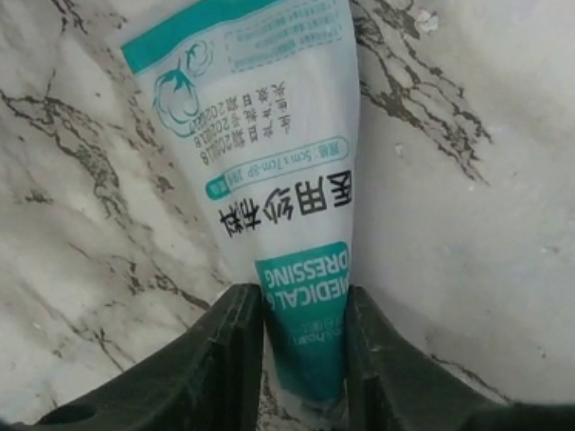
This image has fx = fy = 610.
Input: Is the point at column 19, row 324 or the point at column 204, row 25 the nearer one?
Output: The point at column 204, row 25 is in front.
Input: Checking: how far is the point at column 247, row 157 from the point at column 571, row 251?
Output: roughly 7.8 centimeters
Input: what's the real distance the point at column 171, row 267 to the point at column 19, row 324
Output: It's about 5.0 centimeters.
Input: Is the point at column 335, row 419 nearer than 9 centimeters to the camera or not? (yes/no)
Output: No
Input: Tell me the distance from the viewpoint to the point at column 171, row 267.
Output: Somewhere near 16.0 centimeters.
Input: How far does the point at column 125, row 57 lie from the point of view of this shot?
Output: 15.2 centimeters, roughly.
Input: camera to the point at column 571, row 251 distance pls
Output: Roughly 13.7 centimeters.
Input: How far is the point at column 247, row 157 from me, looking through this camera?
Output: The depth is 13.5 centimeters.
